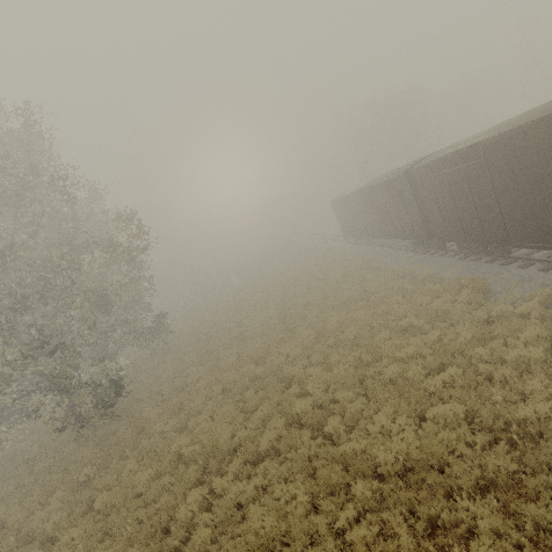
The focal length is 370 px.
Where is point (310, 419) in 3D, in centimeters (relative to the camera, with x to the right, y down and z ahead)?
(97, 404, 1007)

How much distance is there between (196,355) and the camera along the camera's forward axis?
74.9ft

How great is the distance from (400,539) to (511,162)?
1067 cm

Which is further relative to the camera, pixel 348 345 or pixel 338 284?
pixel 338 284

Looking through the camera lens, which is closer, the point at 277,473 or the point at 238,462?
the point at 277,473

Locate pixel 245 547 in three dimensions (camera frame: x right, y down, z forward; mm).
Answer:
(-581, 5215, 6745)

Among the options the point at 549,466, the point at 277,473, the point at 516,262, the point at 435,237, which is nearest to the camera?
the point at 549,466

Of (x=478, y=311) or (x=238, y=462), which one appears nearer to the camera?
(x=238, y=462)

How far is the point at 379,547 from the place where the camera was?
548cm

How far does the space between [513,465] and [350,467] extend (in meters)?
3.06

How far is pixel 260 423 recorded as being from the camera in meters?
11.4

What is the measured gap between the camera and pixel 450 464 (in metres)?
6.58

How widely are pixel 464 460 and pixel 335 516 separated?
107 inches

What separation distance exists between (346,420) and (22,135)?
1845 centimetres

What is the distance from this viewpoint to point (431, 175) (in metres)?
15.8

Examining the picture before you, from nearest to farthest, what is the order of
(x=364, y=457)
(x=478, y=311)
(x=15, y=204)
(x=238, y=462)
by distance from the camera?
(x=364, y=457)
(x=238, y=462)
(x=478, y=311)
(x=15, y=204)

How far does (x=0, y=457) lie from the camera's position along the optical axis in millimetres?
19205

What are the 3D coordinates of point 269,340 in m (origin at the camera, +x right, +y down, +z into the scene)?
(-0.31, 3.56, 19.88)

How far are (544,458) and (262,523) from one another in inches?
208

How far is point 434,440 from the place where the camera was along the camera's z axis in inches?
277
